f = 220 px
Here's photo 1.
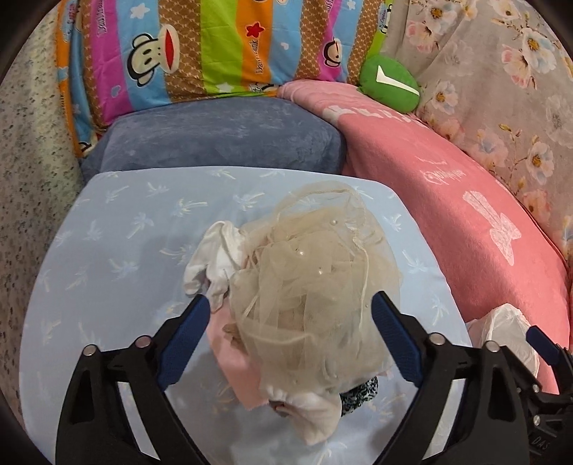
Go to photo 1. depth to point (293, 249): 14.6 cm
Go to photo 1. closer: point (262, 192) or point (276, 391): Point (276, 391)
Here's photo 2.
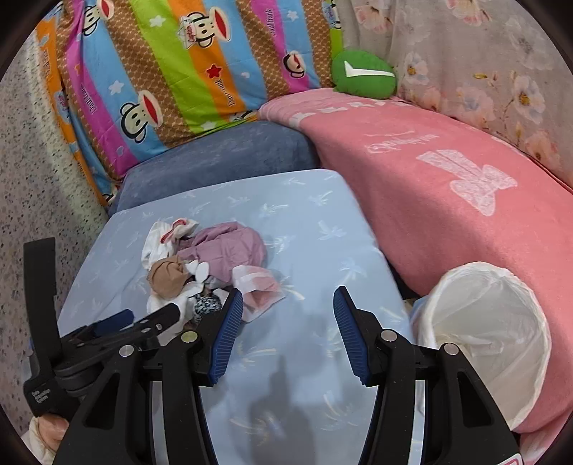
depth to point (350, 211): 37.4 cm
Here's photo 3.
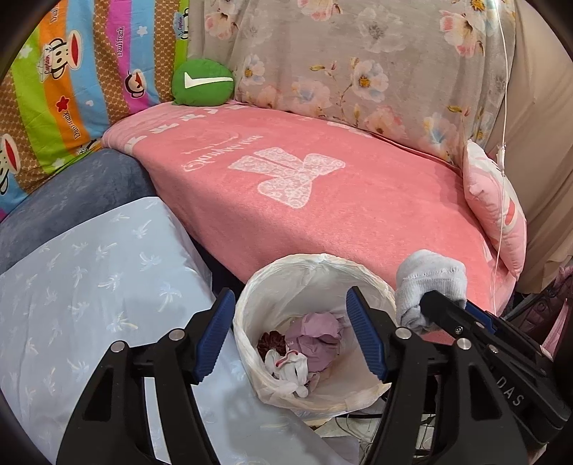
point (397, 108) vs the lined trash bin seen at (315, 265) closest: The lined trash bin seen at (315, 265)
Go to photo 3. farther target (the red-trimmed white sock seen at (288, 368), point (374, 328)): The red-trimmed white sock seen at (288, 368)
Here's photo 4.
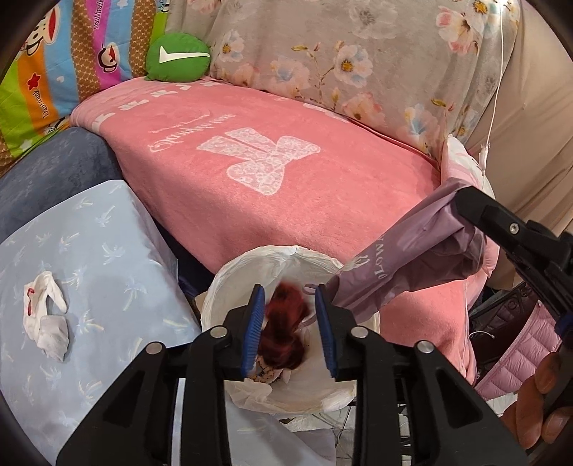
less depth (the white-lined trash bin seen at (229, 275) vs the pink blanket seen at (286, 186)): The white-lined trash bin
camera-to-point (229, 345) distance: 7.5 cm
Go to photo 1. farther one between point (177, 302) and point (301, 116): Point (301, 116)
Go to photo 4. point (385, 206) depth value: 44.8 cm
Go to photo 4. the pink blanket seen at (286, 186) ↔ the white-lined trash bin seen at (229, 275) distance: 20.0 cm
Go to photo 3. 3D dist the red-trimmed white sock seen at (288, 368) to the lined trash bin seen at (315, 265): 21.6 cm
